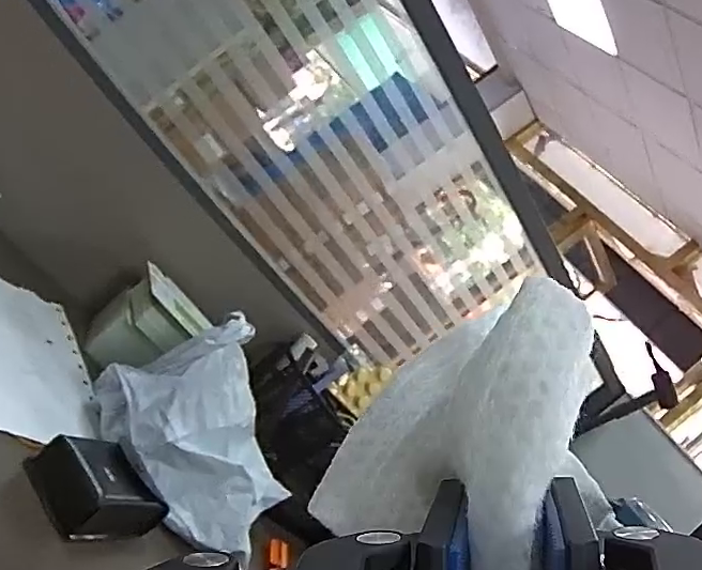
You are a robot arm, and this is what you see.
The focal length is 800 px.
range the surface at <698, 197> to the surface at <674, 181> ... 0.2 meters
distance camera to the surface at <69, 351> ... 0.5 meters
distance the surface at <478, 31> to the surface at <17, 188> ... 5.4 meters
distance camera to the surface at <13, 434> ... 0.4 meters
